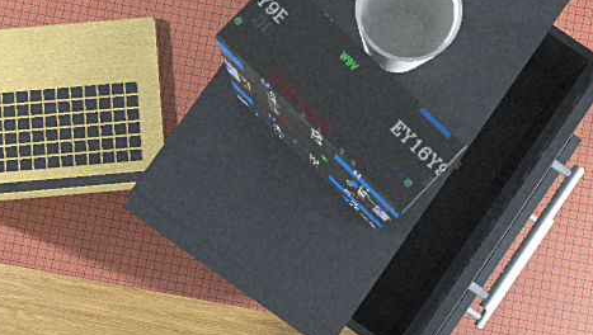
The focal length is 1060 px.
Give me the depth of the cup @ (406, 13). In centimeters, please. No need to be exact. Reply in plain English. Somewhere near 87 centimeters.
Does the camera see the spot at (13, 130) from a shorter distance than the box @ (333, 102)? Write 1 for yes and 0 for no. 0
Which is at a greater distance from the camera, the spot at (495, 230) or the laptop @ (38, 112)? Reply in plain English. I think the laptop @ (38, 112).
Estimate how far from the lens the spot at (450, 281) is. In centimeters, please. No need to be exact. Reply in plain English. Roughly 89 centimeters from the viewpoint.
